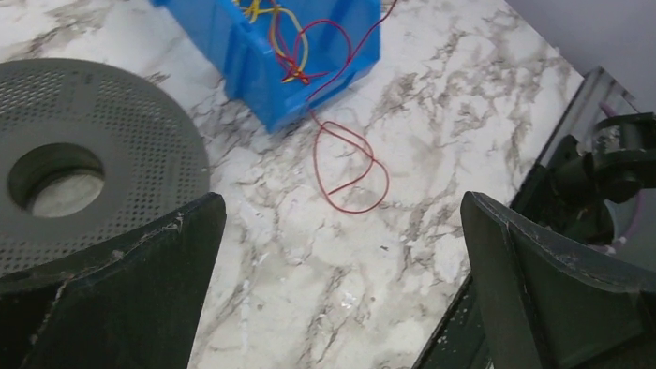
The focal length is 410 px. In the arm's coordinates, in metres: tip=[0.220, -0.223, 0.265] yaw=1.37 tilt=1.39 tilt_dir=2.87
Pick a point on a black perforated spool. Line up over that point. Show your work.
Black perforated spool: pixel (69, 110)
Going straight down, the gripper lands at: (243, 302)
Gap right in the image ≈ -0.153 m
Gap up in the image ≈ 0.116 m
Image right, in the arm's axes = (cos(yaw), sin(yaw)) = (cos(1.37), sin(1.37)) = (0.199, 0.980)
Image up, in the arm's axes = (-sin(yaw), cos(yaw)) = (-0.980, 0.199)
Move = gap right × image right + gap up × image up = -0.153 × (0.199, 0.980) + 0.116 × (-0.980, 0.199) = (-0.144, -0.127) m
Target = tip + move = (0.220, -0.223) + (-0.144, -0.127) = (0.076, -0.350) m
Length of the move = √((-0.144)² + (-0.127)²) = 0.192 m
Lined up before the move (within 0.02 m)? 0.192 ≥ 0.02, so no
